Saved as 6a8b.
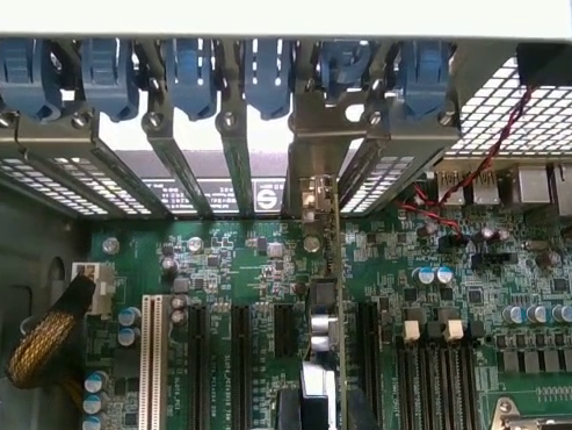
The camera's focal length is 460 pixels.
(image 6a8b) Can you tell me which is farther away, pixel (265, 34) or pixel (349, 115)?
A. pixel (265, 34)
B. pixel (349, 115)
B
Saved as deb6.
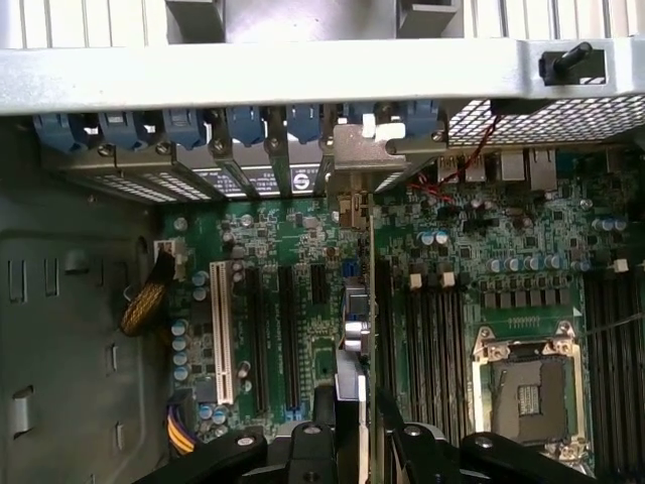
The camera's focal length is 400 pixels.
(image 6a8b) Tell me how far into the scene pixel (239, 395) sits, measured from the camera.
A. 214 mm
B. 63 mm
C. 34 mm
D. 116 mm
A
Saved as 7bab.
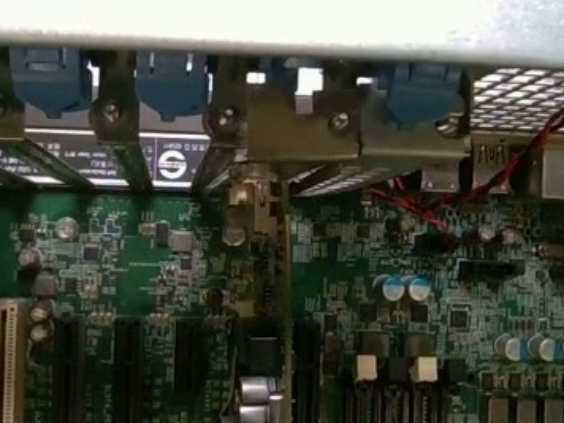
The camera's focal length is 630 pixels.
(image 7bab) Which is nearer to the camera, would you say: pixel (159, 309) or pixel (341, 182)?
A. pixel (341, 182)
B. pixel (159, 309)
A
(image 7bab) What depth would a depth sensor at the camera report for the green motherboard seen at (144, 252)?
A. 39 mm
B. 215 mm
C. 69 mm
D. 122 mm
B
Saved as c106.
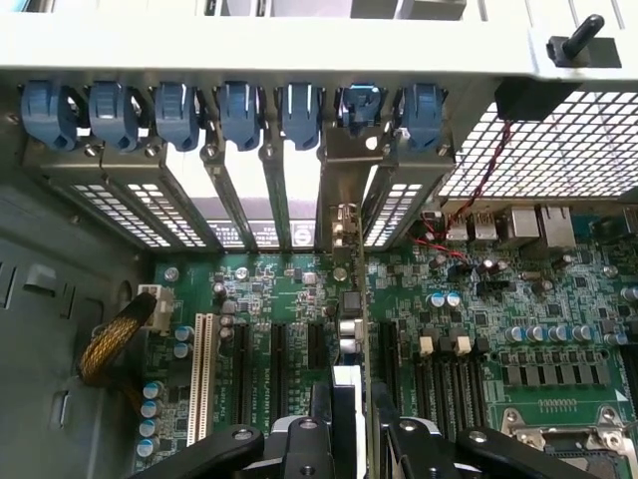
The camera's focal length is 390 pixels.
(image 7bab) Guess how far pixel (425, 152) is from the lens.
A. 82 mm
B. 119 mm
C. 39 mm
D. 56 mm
B
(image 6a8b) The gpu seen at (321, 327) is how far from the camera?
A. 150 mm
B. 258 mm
A
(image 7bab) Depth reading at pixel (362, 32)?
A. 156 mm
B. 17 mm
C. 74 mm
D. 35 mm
C
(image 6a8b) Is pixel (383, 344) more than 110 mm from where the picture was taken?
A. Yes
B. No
A
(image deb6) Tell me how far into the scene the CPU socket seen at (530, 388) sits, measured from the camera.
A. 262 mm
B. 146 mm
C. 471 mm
A
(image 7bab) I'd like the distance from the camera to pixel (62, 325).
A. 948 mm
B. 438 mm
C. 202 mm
C
